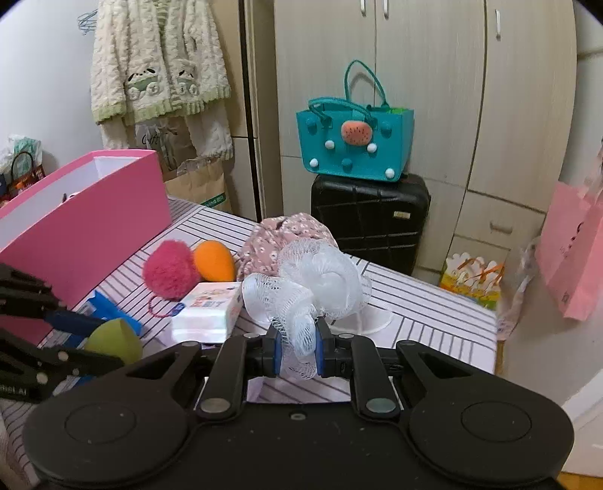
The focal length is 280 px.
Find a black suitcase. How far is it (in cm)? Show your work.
Location: (375, 222)
Endpoints: (311, 198), (423, 227)
Size in the image = sqrt((423 - 311)**2 + (227 - 198)**2) = 116 px
Actual size ~ 33.4 cm
Distance from the camera = focal length * actual size / size in the image = 280 * 33.4 / 116 = 80.6 cm
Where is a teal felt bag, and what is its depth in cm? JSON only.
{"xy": [346, 138], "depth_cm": 66.4}
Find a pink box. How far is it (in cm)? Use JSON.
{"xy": [72, 244], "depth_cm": 22.1}
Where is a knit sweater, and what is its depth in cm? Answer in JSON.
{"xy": [151, 70], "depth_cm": 68.9}
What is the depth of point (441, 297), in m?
0.248
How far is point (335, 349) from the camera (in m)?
0.108
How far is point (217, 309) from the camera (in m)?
0.180
